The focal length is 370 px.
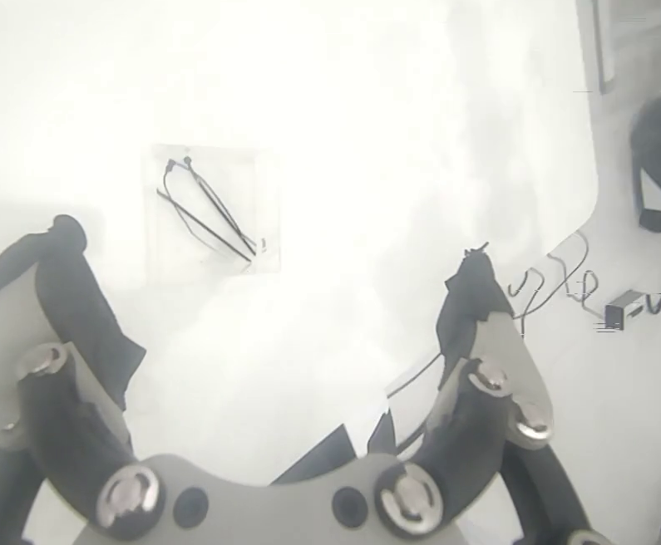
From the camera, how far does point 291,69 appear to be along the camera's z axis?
0.300 meters

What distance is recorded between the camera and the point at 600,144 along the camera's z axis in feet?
6.090

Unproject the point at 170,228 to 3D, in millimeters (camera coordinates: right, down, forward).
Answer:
(-124, -34, 267)

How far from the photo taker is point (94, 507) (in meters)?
0.061

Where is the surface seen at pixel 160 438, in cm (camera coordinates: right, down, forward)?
(-13.8, 13.2, 29.2)

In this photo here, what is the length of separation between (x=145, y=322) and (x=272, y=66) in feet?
0.755

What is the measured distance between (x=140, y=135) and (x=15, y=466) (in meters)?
0.233

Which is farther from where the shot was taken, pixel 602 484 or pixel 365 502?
pixel 602 484

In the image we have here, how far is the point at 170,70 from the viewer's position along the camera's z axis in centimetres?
24.6

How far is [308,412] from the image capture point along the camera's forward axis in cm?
37.2

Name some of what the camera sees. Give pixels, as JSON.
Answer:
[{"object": "zip ties", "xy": [208, 211]}]

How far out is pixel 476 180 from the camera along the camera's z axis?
45.2 cm

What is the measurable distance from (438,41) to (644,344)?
107.47 inches

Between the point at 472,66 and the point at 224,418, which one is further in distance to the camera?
the point at 472,66

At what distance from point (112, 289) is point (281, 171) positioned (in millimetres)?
164

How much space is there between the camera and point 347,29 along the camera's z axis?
1.058ft

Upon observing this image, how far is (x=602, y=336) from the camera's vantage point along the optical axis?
218.3cm

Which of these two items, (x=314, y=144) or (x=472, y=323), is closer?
(x=472, y=323)
